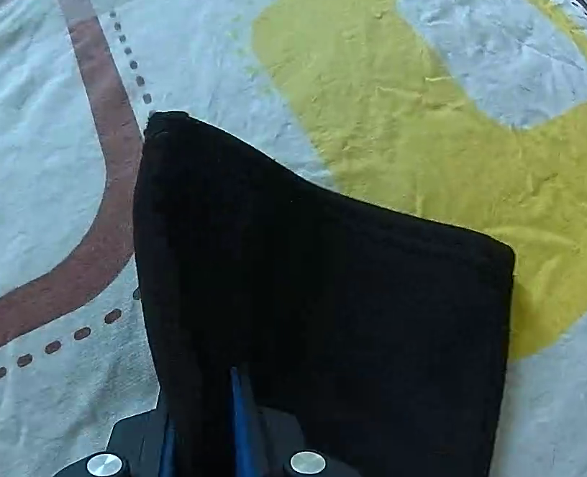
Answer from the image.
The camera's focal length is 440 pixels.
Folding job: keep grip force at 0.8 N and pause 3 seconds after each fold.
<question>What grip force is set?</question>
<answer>The grip force is set to 0.8 N.</answer>
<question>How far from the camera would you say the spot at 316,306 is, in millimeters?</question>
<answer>Approximately 135 mm.</answer>
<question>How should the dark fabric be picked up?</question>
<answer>Pinch it gently by an edge and lift slowly, so the patterned cloth beneath isn't caught too.</answer>
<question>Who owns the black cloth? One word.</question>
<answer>Unknown</answer>
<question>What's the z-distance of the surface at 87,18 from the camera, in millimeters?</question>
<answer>190 mm from the camera.</answer>
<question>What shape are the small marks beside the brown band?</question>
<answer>Short, rounded dashes</answer>
